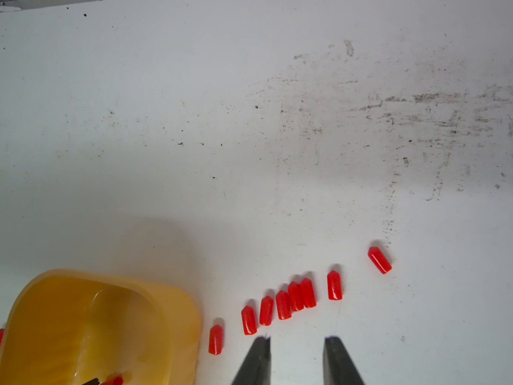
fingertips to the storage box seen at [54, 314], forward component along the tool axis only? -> 0.118 metres
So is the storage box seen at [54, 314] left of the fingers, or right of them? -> left
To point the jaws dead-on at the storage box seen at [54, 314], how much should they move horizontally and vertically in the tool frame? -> 0.236 metres to the left and 0.115 metres down
